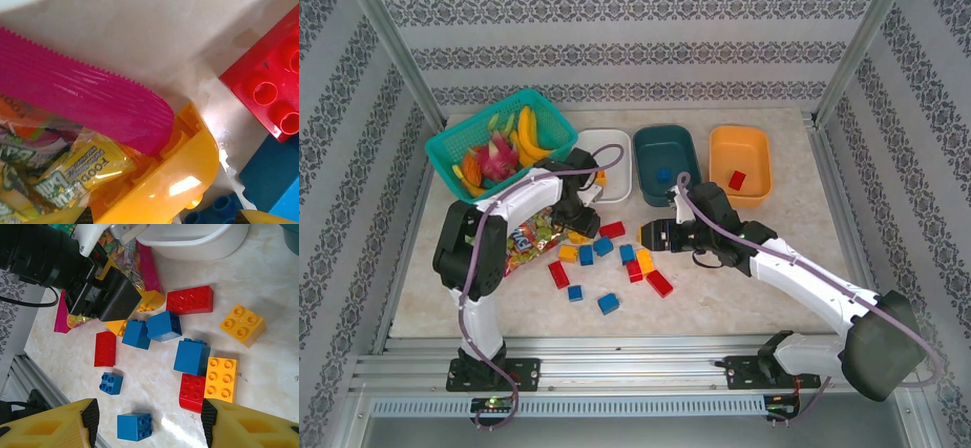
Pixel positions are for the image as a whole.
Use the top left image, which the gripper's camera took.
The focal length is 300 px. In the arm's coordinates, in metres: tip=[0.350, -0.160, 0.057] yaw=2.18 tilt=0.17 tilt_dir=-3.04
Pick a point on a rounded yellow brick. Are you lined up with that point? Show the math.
Rounded yellow brick: at (160, 196)
Going straight down, the gripper lands at: (161, 200)
Offset right in the image ≈ -0.001 m
Offset up in the image ≈ 0.002 m
Image right, in the arm's axes = (cos(yaw), sin(yaw)) = (cos(2.18), sin(2.18)) = (-0.572, 0.820)
Image up, in the arm's axes = (-sin(yaw), cos(yaw)) = (-0.820, -0.572)
Move = offset right × image right + offset up × image up = -0.001 × (-0.572, 0.820) + 0.002 × (-0.820, -0.572) = (-0.001, -0.002) m
Target = tip + move = (0.350, -0.160) + (-0.001, -0.002) = (0.349, -0.162) m
Distance to move = √((-0.001)² + (-0.002)²) = 0.002 m
Lined up (within 0.02 m)? 0.002 < 0.02, so yes
